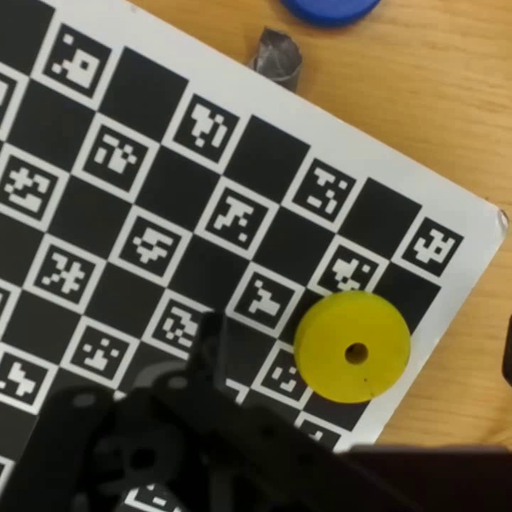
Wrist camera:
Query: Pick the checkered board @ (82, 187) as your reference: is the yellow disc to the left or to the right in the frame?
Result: right
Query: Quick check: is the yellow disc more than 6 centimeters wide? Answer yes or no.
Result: no
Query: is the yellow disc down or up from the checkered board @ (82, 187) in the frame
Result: down
